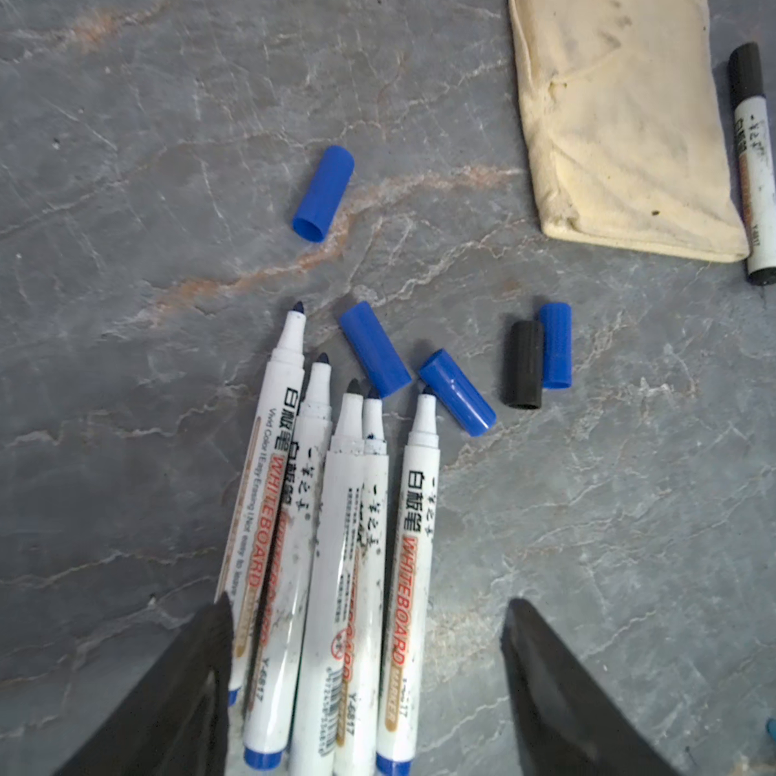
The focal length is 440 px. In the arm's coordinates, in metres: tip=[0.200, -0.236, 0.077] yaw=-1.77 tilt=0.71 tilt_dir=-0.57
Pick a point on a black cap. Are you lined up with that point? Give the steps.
Black cap: at (527, 330)
Spot straight below the gripper: (303, 577)
Error right in the picture ≈ 0.094 m
Error up in the picture ≈ 0.087 m
Picture right, in the arm's axes = (cos(yaw), sin(yaw)) = (cos(-1.77), sin(-1.77)) = (-0.198, -0.980)
Picture up, in the arm's axes = (-sin(yaw), cos(yaw)) = (0.980, -0.198)
Move = error right · picture right + error up · picture up = 0.094 · (-0.198, -0.980) + 0.087 · (0.980, -0.198) = (0.067, -0.109) m
New position = tip + move = (0.200, -0.236) + (0.067, -0.109) = (0.267, -0.345) m
Length of the move = √(0.067² + (-0.109)²) = 0.128 m
Lined up (within 0.02 m)? 0.128 ≥ 0.02, so no
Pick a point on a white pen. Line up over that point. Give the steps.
White pen: at (247, 551)
Spot straight below the gripper: (303, 577)
Error right in the picture ≈ -0.018 m
Error up in the picture ≈ 0.009 m
Picture right, in the arm's axes = (cos(yaw), sin(yaw)) = (cos(-1.77), sin(-1.77)) = (-0.198, -0.980)
Picture up, in the arm's axes = (-sin(yaw), cos(yaw)) = (0.980, -0.198)
Move = error right · picture right + error up · picture up = -0.018 · (-0.198, -0.980) + 0.009 · (0.980, -0.198) = (0.012, 0.016) m
New position = tip + move = (0.200, -0.236) + (0.012, 0.016) = (0.212, -0.220) m
Length of the move = √(0.012² + 0.016²) = 0.02000 m
Lined up before the move (within 0.02 m)? 0.02000 ≥ 0.02, so no
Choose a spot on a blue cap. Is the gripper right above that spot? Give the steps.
Blue cap: at (441, 373)
Spot straight below the gripper: (303, 577)
Error right in the picture ≈ 0.053 m
Error up in the picture ≈ 0.067 m
Picture right, in the arm's axes = (cos(yaw), sin(yaw)) = (cos(-1.77), sin(-1.77)) = (-0.198, -0.980)
Picture up, in the arm's axes = (-sin(yaw), cos(yaw)) = (0.980, -0.198)
Move = error right · picture right + error up · picture up = 0.053 · (-0.198, -0.980) + 0.067 · (0.980, -0.198) = (0.055, -0.065) m
New position = tip + move = (0.200, -0.236) + (0.055, -0.065) = (0.255, -0.301) m
Length of the move = √(0.055² + (-0.065)²) = 0.085 m
Lined up (within 0.02 m)? 0.085 ≥ 0.02, so no
